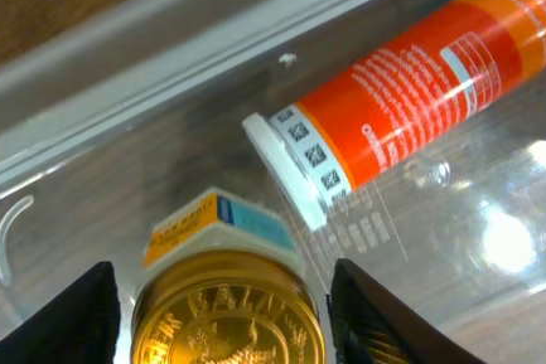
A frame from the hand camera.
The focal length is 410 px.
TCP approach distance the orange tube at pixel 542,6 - 2.8cm
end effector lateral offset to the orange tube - Right 7.4cm
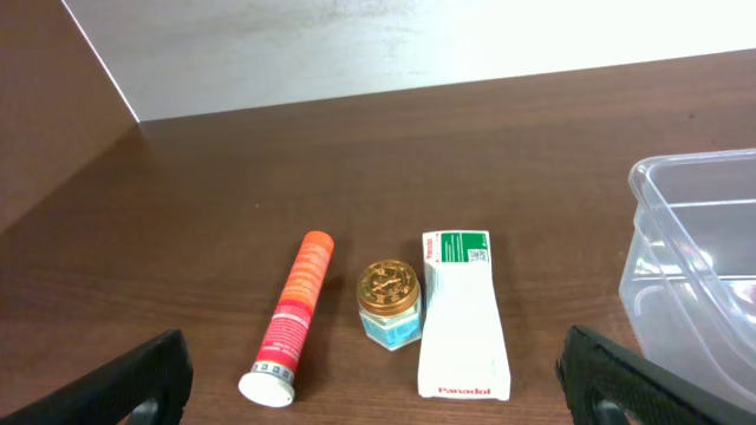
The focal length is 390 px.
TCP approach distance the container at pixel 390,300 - 11.8cm
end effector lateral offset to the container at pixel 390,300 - Right 0.8cm
